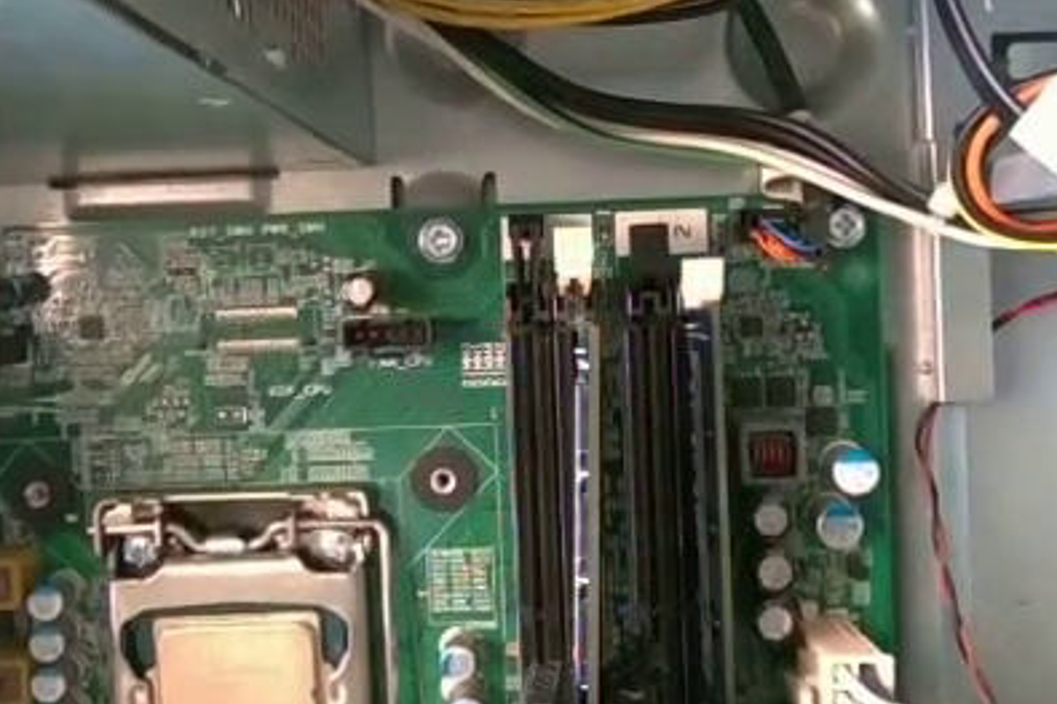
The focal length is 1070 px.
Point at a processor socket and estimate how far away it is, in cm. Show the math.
Location: (236, 694)
Edge pixels: (115, 680), (374, 656)
Size in the image = √((374 − 115)² + (680 − 656)²) = 260 px
Real size ≈ 4.7 cm
Depth = focal length × real size / size in the image = 1070 × 4.7 / 260 = 19.3 cm
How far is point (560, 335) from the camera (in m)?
0.173
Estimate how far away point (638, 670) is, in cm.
18.0
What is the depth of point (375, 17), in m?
0.200
